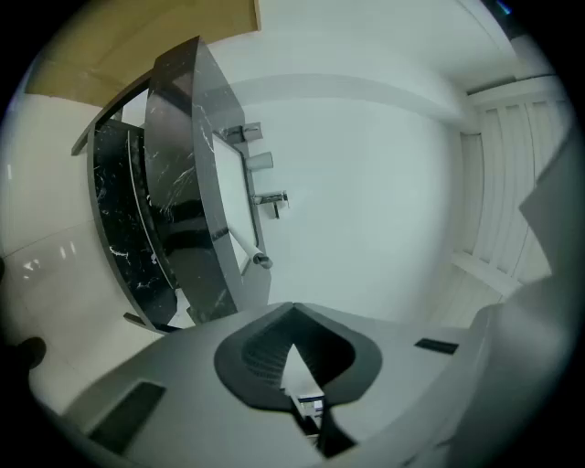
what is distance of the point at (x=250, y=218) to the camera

about 28.9 in

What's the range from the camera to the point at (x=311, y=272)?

about 37.6 in

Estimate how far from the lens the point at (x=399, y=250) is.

about 36.2 in

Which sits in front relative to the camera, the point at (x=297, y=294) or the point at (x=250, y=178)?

the point at (x=250, y=178)

